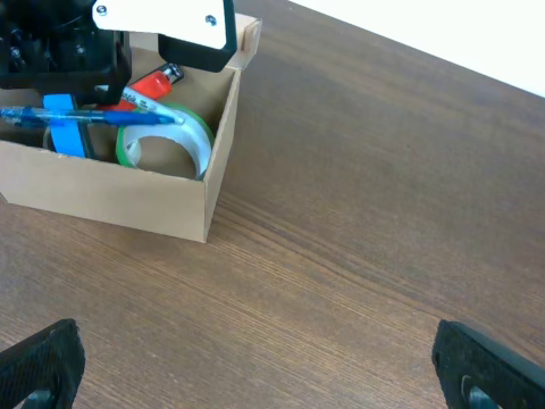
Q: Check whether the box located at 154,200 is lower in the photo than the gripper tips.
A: no
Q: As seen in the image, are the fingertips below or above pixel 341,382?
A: above
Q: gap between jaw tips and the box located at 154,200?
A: about 22.5 centimetres
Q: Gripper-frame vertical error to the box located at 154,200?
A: 5.1 centimetres down
